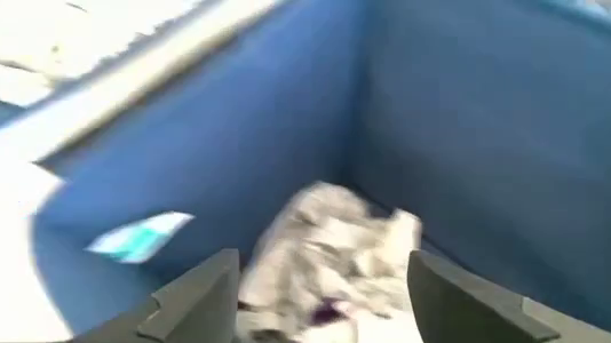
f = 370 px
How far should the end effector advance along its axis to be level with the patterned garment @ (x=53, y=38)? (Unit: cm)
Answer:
25.9 centimetres or so.
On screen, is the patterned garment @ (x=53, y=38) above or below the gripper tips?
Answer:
The patterned garment @ (x=53, y=38) appears above the gripper tips in the picture.
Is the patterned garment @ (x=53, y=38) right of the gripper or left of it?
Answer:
Hmm, left.
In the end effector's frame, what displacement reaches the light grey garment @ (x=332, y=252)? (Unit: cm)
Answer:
You'd move 2.5 centimetres to the right, 10.3 centimetres down and 20.9 centimetres forward.
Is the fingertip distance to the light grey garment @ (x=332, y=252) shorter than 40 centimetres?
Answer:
yes
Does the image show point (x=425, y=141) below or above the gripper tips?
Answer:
In the image, point (x=425, y=141) is above the gripper tips.
